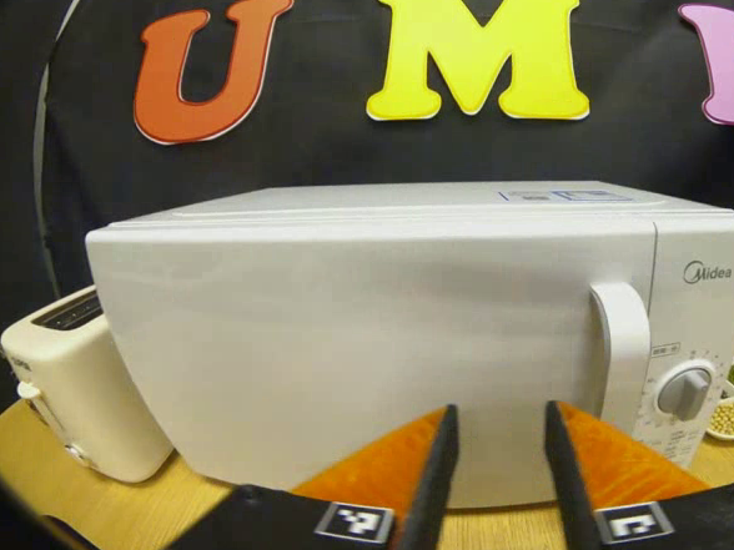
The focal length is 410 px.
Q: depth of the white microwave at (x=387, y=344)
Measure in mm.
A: Roughly 178 mm
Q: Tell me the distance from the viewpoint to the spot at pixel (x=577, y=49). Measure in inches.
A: Roughly 17.8 in
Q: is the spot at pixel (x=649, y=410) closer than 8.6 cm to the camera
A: No
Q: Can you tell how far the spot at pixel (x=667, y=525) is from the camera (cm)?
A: Roughly 4.8 cm
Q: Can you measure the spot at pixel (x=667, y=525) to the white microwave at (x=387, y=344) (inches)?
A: Roughly 5.5 in
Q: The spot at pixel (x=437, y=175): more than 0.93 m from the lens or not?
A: No
